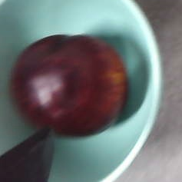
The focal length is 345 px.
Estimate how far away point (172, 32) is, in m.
0.22
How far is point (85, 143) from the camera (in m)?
0.22
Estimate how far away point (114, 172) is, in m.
0.17
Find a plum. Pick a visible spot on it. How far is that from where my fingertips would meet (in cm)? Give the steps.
Where the fingertips would meet: at (144, 137), depth ≈ 12.3 cm
Plum: at (70, 84), depth ≈ 17.4 cm
Forward = object depth - fingertip depth = 17.4 - 12.3 = 5.1 cm
Right of the fingertips ≈ -3.7 cm
Down from the fingertips ≈ -1.5 cm
Straight-line distance = √(forward² + right² + down²) = √(5.1² + (-3.7)² + (-1.5)²) = 6.5 cm
